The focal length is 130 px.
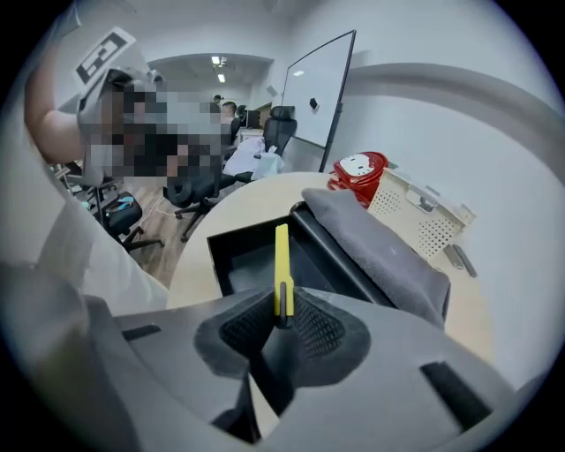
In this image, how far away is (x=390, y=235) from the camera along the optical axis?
0.560 ft

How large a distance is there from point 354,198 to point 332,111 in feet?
2.860

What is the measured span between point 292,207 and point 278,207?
140 millimetres

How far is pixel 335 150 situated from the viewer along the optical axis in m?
1.113

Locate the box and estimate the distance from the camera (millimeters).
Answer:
(252, 257), 198 millimeters

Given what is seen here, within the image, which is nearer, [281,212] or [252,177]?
[281,212]

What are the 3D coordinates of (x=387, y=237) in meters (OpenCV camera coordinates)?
(0.152, 0.020, 0.166)

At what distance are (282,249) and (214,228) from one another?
166 mm

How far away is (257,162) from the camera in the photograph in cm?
124.0

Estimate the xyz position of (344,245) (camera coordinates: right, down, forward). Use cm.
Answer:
(7.1, 2.6, 14.5)

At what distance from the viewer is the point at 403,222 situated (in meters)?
0.268

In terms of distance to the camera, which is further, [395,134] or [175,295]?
[395,134]

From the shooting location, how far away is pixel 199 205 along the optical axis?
3.954 feet

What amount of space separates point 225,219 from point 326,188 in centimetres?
38.0

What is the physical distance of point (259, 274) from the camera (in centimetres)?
18.0

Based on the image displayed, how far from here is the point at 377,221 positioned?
198mm

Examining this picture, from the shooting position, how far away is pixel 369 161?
1.284ft

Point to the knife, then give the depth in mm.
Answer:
(281, 264), 127 mm

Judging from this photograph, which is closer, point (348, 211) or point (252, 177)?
point (348, 211)
